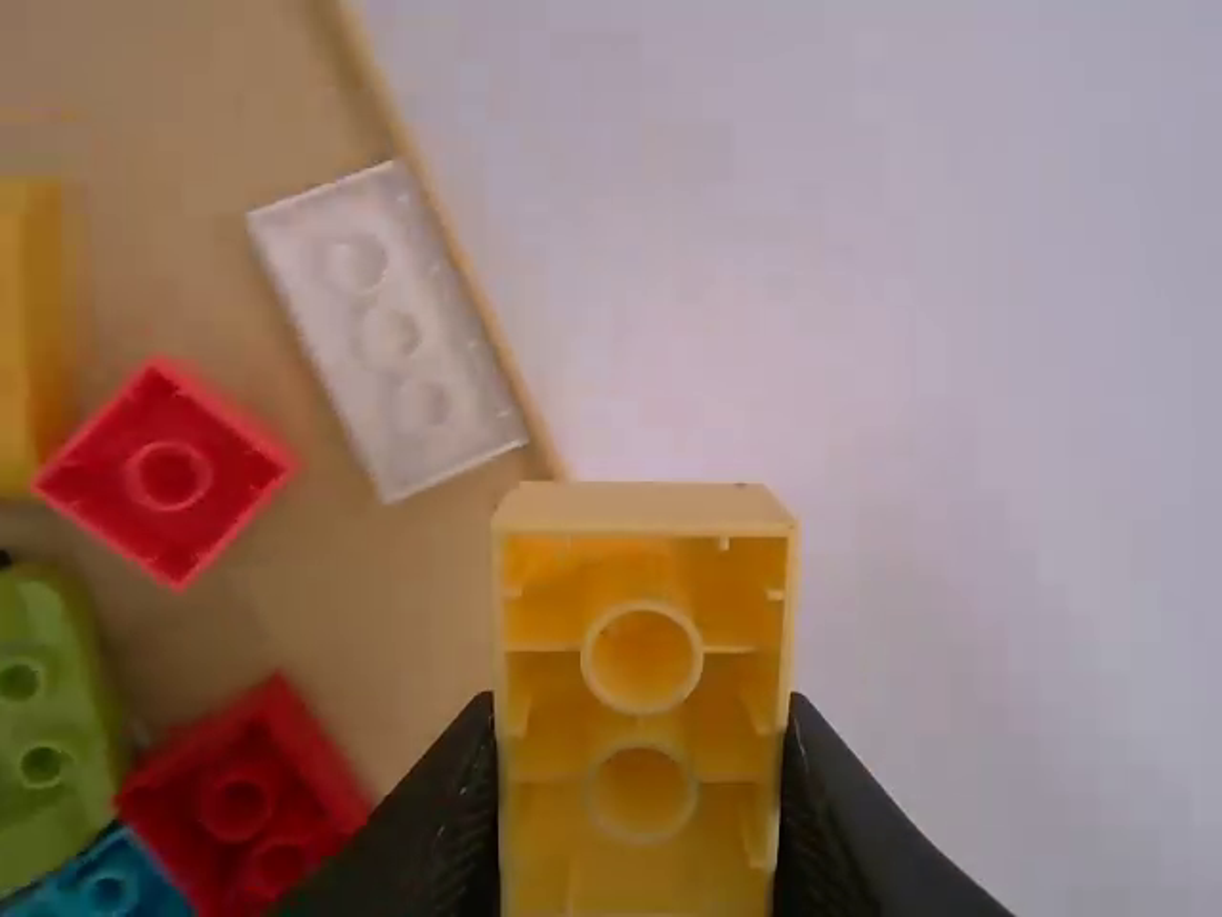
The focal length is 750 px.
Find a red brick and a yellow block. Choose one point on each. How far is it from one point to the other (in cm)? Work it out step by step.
Red brick: pixel (167, 474), depth ≈ 13.9 cm
Yellow block: pixel (642, 734), depth ≈ 8.2 cm
Offset across the image ≈ 9.2 cm
Depth offset = 13.9 - 8.2 = 5.7 cm
Straight-line distance = √(offset across the image² + depth offset²) = √(9.2² + 5.7²) = 10.8 cm
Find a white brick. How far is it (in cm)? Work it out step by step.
Position in the image: (386, 329)
Opposite edges: (322, 187), (456, 474)
Apparent size = √((456 - 322)² + (474 - 187)²) = 317 px
Physical size ≈ 6.4 cm
Depth = focal length × physical size / apparent size = 750 × 6.4 / 317 = 15.1 cm
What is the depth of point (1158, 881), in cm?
24.7
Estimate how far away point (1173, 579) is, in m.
0.236
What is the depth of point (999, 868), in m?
0.229
